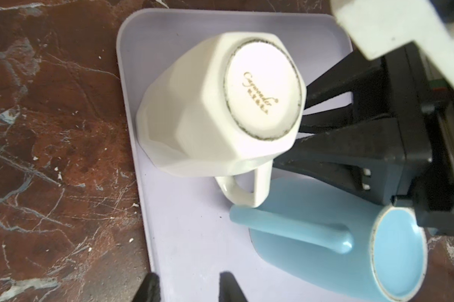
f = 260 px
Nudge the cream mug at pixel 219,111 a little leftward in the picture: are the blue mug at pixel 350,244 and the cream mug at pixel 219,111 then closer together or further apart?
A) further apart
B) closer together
A
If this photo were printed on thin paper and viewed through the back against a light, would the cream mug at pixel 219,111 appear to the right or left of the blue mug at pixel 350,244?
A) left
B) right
B
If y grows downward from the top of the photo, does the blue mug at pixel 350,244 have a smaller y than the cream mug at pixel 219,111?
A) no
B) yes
A
